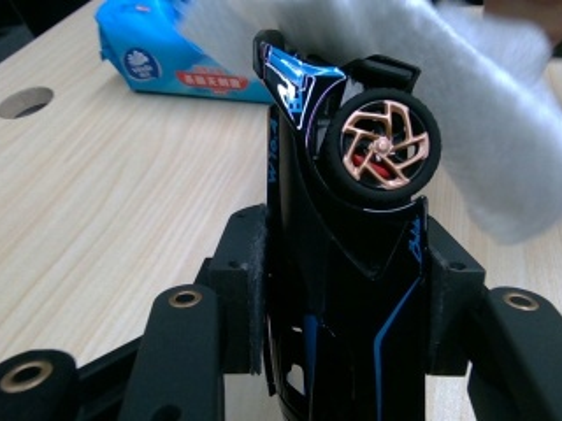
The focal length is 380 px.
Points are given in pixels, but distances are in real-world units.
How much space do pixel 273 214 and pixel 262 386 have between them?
116 mm

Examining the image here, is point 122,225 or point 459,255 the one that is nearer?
point 459,255

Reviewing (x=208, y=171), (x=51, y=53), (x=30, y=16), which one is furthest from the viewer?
(x=30, y=16)

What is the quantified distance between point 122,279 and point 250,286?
6.75 inches

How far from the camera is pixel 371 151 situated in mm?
76

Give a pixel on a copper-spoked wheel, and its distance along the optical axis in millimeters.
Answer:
[381,148], 76 millimeters

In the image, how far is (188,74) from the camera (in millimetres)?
304

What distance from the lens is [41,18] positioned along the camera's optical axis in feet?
4.454

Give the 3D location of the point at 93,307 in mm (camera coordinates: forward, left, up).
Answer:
(212, 102, -53)

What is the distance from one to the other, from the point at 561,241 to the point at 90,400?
23.7cm

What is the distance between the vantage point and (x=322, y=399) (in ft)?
0.254

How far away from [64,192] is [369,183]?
26.1cm

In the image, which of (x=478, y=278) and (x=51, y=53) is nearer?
(x=478, y=278)

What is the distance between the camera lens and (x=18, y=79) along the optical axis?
38.6cm

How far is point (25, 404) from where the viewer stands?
5.1 centimetres

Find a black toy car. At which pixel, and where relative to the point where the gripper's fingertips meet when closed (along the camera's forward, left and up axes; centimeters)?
(345, 264), offset (-3.6, 0.1, -0.3)

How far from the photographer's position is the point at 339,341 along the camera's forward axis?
7.7 cm

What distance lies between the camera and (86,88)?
1.183 ft

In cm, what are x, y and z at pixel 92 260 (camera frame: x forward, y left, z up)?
(23.2, 11.3, -3.0)
